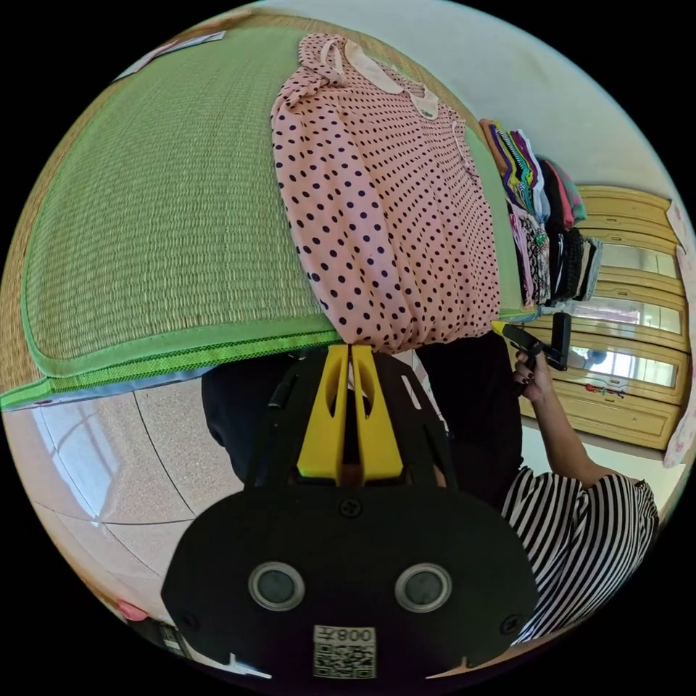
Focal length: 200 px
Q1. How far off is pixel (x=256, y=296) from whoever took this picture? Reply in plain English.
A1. The distance from the camera to pixel (x=256, y=296) is 19.5 centimetres.

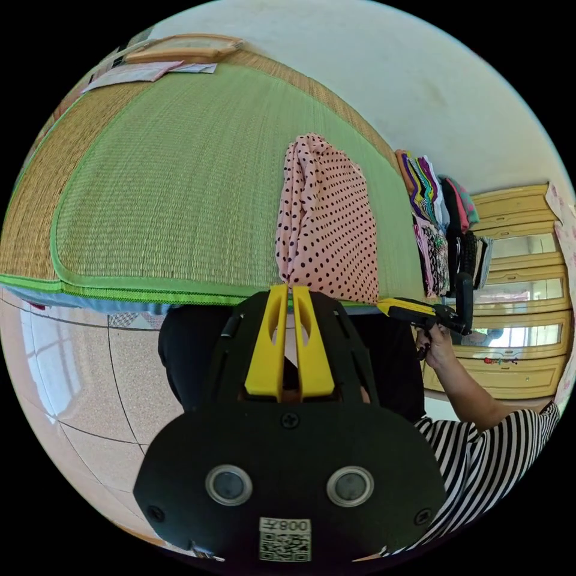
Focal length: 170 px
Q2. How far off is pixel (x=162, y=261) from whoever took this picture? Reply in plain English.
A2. The distance from the camera to pixel (x=162, y=261) is 22.5 centimetres.

